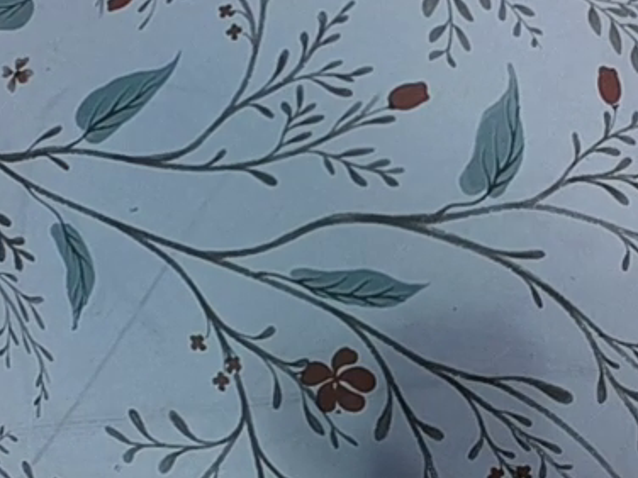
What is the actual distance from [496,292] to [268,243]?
0.176ft

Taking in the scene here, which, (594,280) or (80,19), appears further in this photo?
(80,19)

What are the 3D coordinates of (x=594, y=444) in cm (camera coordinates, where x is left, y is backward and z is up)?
(-6.5, -12.0, -4.9)

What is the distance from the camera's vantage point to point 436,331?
12.8 centimetres

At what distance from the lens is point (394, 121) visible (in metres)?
0.133

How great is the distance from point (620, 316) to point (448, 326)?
41 millimetres

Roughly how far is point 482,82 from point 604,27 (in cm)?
3.7

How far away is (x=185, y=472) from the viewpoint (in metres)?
0.133

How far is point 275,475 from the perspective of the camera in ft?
0.427

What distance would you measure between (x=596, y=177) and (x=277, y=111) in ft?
0.255

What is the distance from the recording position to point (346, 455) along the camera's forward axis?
128mm

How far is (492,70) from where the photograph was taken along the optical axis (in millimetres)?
130

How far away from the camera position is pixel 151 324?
137 millimetres

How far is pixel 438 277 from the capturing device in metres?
0.129

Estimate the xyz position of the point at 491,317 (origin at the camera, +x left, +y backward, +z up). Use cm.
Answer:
(-3.9, -12.6, -1.8)

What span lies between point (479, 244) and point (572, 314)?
2.7cm

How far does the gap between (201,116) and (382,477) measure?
9.7cm

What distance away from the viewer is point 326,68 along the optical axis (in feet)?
0.447

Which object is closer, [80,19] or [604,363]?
[604,363]

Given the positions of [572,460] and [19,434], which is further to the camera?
[19,434]

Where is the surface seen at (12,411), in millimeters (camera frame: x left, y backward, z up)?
(85, -141, -48)
